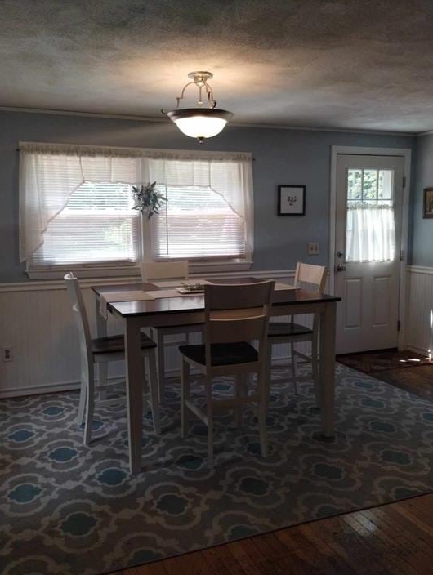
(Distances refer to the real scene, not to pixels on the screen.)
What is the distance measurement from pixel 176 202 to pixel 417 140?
2.62 meters

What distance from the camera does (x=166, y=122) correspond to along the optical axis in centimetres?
422

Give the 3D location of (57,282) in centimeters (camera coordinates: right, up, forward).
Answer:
(-127, 4, 402)

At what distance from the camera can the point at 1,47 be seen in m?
2.50

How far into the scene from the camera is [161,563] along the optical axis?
6.60 feet

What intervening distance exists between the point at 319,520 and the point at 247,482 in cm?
46

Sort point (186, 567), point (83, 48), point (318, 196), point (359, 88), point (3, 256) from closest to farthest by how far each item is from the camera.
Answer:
point (186, 567)
point (83, 48)
point (359, 88)
point (3, 256)
point (318, 196)

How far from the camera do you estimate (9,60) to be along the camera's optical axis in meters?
2.71

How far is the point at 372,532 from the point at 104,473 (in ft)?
4.61

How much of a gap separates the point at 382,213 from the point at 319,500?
3.39 metres

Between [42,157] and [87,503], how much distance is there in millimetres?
2607

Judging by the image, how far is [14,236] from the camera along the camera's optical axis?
389 centimetres

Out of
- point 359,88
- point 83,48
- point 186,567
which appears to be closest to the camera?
point 186,567

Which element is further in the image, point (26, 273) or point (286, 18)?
point (26, 273)

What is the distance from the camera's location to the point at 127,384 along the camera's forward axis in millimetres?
2704

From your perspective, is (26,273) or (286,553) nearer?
(286,553)

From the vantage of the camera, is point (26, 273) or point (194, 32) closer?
point (194, 32)

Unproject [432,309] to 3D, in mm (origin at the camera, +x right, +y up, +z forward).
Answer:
(2153, -224, 4990)

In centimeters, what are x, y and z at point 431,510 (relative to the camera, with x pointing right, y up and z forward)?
(101, -105, 235)

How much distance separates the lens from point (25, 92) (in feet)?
11.1

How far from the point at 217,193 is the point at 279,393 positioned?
1.78 metres

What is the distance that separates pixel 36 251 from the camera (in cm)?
394

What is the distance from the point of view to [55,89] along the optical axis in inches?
130
